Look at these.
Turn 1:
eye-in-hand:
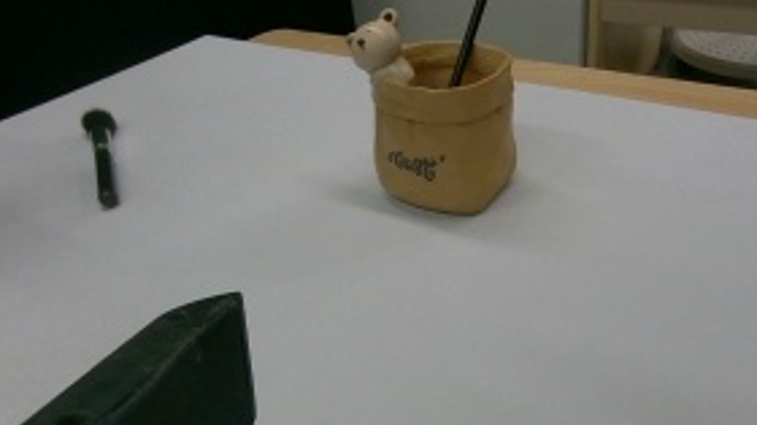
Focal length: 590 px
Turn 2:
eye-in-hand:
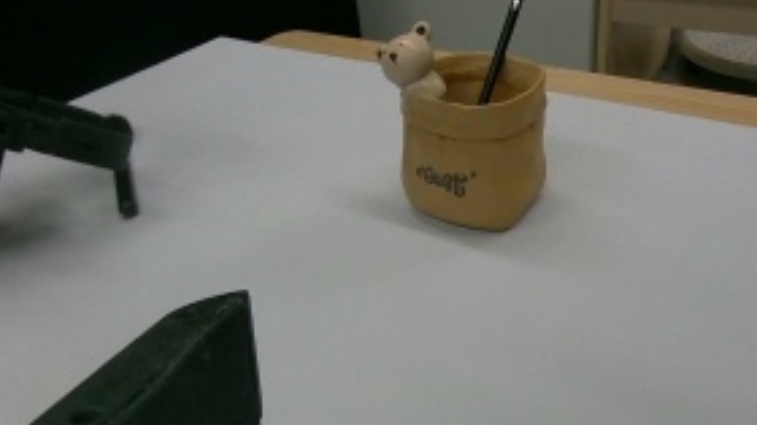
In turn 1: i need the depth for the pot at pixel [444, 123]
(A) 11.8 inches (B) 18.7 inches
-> A
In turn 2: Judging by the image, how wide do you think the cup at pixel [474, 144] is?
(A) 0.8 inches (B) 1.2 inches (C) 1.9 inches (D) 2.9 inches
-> D
